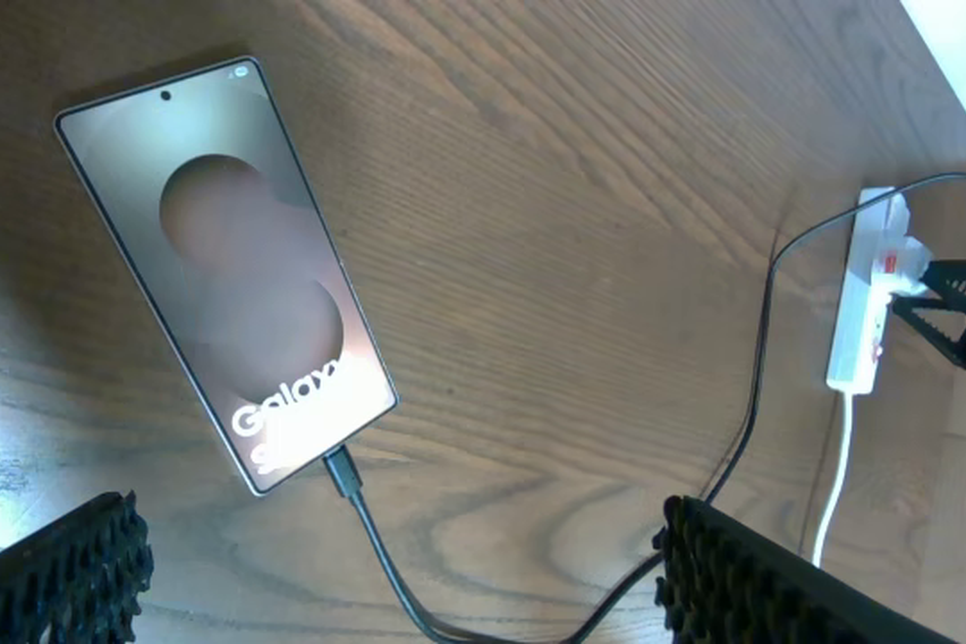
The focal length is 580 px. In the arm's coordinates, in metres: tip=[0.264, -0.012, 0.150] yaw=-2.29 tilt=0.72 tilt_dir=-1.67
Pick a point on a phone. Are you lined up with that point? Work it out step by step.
Phone: pixel (181, 149)
Spot straight below the gripper: (172, 384)
Gap right in the picture ~ 0.002 m
Gap up in the picture ~ 0.090 m
Picture right, in the arm's axes = (cos(yaw), sin(yaw)) = (cos(-2.29), sin(-2.29)) = (-0.659, -0.752)
Picture up, in the arm's axes = (-sin(yaw), cos(yaw)) = (0.752, -0.659)
Move = gap right * picture right + gap up * picture up = 0.002 * (-0.659, -0.752) + 0.090 * (0.752, -0.659) = (0.066, -0.061) m
Goal = tip + move = (0.264, -0.012) + (0.066, -0.061) = (0.330, -0.073) m
Distance to move = sqrt(0.066**2 + (-0.061)**2) = 0.090 m
Lined up (within 0.02 m)? 0.090 >= 0.02, so no
